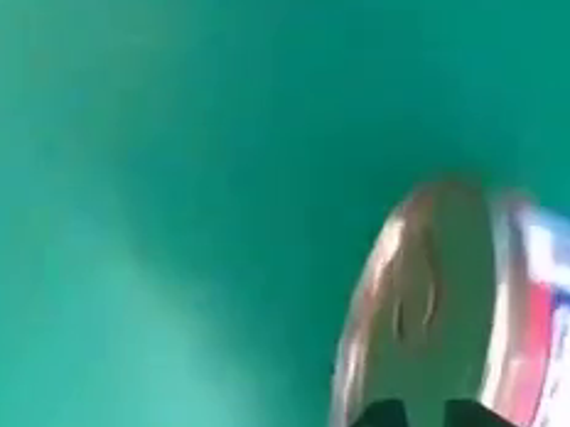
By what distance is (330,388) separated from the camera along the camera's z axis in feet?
0.750

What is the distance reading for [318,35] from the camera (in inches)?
8.79

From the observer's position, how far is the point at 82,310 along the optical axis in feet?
0.728

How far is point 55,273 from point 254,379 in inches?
2.44

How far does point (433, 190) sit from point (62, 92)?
0.326 feet

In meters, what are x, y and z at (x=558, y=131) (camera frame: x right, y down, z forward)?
(0.082, -0.024, 0.234)

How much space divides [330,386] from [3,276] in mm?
95

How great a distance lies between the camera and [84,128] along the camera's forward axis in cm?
21.8

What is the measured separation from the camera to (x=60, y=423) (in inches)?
8.81

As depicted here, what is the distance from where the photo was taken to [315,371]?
0.758ft

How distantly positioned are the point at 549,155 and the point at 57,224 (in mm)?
141

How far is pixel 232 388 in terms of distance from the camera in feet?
0.750

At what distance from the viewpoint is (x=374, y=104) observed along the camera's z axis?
8.93 inches

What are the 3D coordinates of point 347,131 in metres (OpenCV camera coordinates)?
(0.018, -0.023, 0.227)

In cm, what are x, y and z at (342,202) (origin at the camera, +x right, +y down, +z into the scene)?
(1.7, -0.3, 22.8)

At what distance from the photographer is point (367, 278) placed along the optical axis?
0.222m
